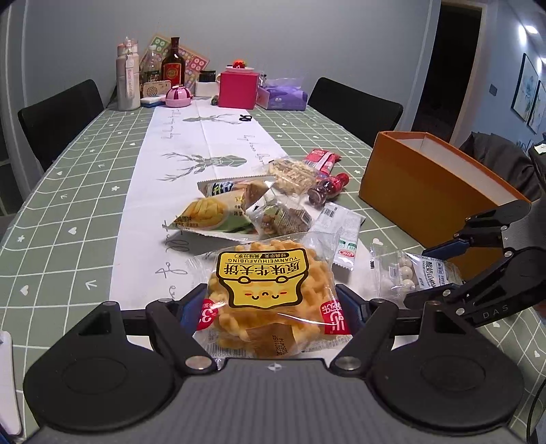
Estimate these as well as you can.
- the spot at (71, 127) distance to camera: 53.2 centimetres
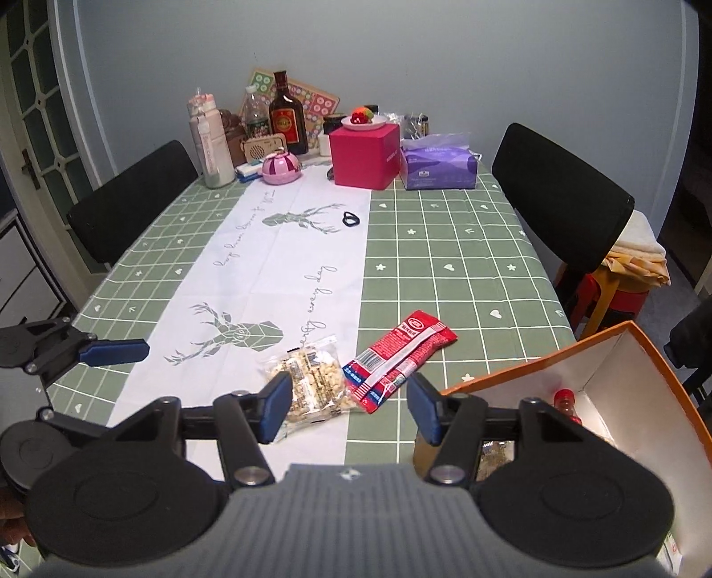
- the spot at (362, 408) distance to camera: 31.9 centimetres
